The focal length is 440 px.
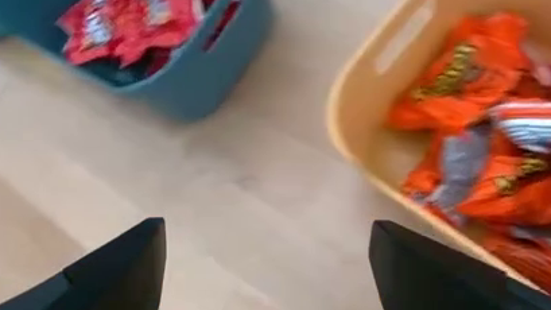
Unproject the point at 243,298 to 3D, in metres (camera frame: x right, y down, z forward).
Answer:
(-0.020, 0.086, 0.259)

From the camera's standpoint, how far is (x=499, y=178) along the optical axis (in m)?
0.213

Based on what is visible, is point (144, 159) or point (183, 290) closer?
point (183, 290)

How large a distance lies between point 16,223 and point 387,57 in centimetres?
29.7

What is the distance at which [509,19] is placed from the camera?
0.794 feet

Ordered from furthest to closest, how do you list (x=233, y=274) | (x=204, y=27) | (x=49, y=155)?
1. (x=49, y=155)
2. (x=233, y=274)
3. (x=204, y=27)

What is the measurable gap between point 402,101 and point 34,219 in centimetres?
27.9

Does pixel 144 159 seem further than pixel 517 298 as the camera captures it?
Yes

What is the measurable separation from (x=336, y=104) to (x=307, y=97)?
9.8 cm

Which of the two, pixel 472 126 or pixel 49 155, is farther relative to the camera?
pixel 49 155

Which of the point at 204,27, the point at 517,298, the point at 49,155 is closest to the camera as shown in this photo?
the point at 517,298

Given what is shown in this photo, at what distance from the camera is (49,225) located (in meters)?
0.315

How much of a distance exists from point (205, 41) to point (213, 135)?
0.077 meters

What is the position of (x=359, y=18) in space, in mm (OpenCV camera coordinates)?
(57, -95, 309)

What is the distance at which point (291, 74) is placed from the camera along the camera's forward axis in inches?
12.08

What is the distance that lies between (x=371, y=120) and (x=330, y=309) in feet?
0.349

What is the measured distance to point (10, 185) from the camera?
0.340 m

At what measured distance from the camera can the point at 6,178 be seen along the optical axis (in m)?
0.344

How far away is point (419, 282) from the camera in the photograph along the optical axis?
87 millimetres

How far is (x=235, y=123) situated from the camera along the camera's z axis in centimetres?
30.5

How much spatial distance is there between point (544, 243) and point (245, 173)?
16.5 cm

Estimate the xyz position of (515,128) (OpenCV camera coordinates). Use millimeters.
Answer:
(110, -12, 214)

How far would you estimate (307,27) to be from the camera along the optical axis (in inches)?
12.50
